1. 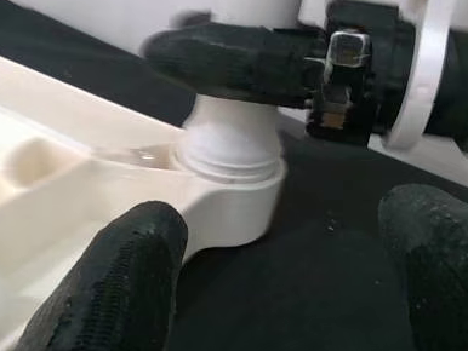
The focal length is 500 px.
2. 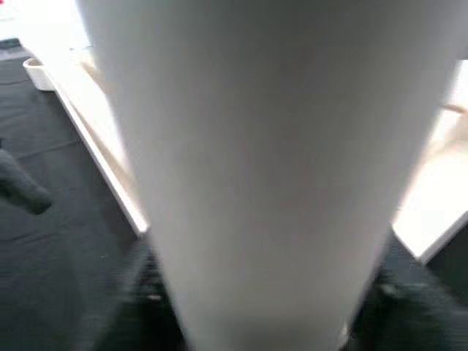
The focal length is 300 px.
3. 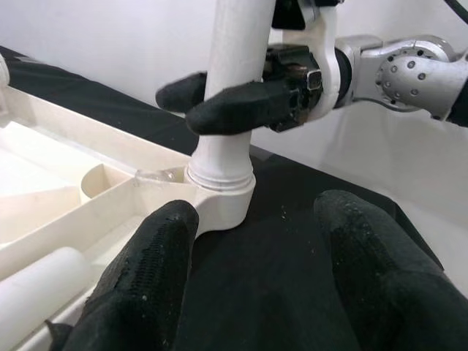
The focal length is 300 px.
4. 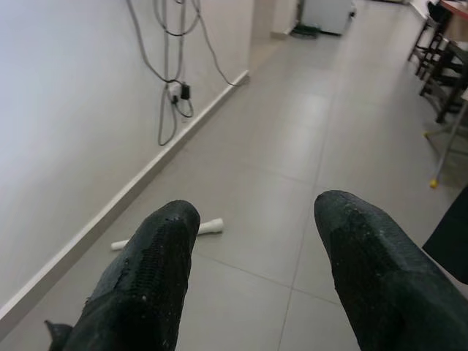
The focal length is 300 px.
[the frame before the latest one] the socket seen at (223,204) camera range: 22.6 centimeters
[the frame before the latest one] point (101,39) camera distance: 48.2 centimeters
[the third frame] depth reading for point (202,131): 18.0 centimeters
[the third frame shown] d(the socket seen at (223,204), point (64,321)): 12.5 centimeters
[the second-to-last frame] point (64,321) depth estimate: 12.7 centimeters
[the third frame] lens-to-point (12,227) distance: 18.8 centimeters
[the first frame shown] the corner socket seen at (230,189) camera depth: 22.7 centimeters
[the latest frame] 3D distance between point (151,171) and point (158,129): 17.0 centimeters
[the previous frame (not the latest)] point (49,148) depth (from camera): 25.9 centimeters
